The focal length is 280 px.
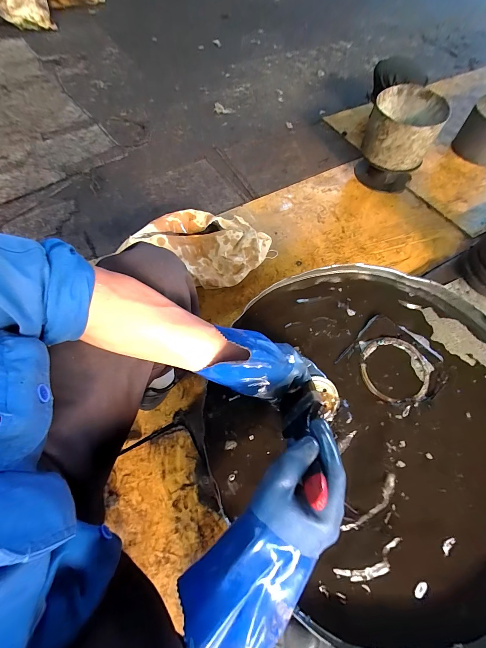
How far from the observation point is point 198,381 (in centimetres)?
87.7

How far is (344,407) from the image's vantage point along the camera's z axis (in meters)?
0.469

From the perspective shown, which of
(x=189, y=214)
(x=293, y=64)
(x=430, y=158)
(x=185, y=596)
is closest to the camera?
(x=185, y=596)

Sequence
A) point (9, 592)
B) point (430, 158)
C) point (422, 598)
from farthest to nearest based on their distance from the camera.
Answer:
point (430, 158)
point (422, 598)
point (9, 592)

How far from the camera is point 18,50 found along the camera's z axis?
1512 millimetres

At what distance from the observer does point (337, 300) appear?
1.866 feet

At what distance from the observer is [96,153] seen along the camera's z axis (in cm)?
131.6

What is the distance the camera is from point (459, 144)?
1.522 metres

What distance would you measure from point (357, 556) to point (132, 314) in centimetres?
43.8

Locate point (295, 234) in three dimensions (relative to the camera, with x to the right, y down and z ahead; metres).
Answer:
(0.222, -0.375, 1.198)

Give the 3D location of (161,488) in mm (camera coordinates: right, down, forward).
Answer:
(-216, 436, 754)

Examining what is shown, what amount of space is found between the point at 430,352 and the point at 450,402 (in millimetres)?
92

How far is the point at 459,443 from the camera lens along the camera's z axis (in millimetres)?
453

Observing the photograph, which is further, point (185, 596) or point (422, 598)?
point (422, 598)

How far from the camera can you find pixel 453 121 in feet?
5.591

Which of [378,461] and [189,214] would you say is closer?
[378,461]

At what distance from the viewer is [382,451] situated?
1.460ft

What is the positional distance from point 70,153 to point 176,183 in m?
0.509

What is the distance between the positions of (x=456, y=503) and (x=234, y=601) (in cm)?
36.3

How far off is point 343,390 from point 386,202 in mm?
1153

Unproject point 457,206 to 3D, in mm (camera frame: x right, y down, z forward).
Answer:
(974, -536, 1293)

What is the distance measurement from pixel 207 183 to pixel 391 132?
2.583 feet

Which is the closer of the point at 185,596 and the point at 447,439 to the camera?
the point at 185,596
